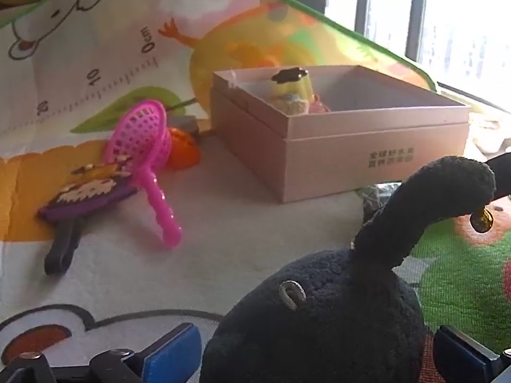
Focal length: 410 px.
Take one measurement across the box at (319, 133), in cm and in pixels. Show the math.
Physical size ≈ 24.6 cm
Opposite edges: (219, 136), (468, 129)
Size in the image = √((468 − 219)² + (136 − 129)²) = 249 px
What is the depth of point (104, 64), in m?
0.539
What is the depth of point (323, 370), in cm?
9.6
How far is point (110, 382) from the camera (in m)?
0.078
